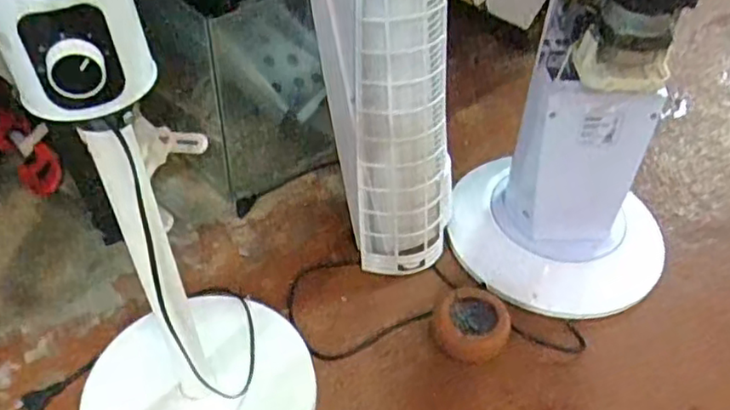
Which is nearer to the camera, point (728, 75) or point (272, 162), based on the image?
point (272, 162)

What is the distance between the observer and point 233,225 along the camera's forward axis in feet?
3.451

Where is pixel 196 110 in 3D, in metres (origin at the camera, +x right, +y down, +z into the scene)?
(-0.303, -0.171, 1.161)

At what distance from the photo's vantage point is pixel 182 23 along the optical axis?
1127 millimetres

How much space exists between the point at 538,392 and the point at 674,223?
1.580 ft

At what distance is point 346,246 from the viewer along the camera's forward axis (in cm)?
102.1

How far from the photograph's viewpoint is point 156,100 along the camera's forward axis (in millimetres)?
1150

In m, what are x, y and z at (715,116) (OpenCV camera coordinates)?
(0.741, -0.188, 1.359)

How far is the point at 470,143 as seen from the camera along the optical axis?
127.5 centimetres

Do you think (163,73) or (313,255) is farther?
(163,73)

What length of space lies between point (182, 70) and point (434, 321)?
2.076ft

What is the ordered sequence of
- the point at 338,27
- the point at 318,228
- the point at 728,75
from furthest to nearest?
the point at 728,75
the point at 318,228
the point at 338,27

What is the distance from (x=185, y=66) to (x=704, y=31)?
3.962 ft

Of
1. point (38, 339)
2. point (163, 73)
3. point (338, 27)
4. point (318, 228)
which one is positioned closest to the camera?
point (338, 27)

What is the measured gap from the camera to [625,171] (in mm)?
932

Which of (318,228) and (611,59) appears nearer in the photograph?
(611,59)

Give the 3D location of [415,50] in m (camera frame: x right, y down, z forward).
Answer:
(0.063, -0.192, 0.799)

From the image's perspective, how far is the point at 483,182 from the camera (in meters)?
1.100

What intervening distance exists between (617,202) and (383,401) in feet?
1.495

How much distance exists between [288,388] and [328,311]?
17.2 cm

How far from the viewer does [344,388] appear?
88.3cm

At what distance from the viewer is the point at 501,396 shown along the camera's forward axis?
86.5 cm

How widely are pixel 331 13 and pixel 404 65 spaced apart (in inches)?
4.34
